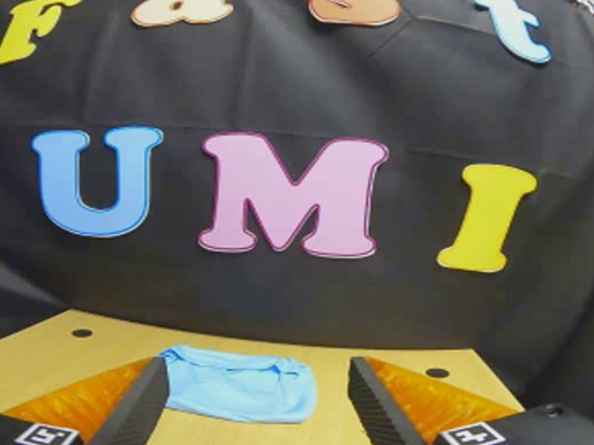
distance camera to the point at 208,46:
673mm
the point at 127,81 range from camera:
698mm
the point at 423,259 depth:
775mm
the point at 356,102 depth value:
694mm
the point at 127,81–the point at 356,102 distance:
537mm
far object the point at 504,329 vs the point at 434,437:
the point at 504,329
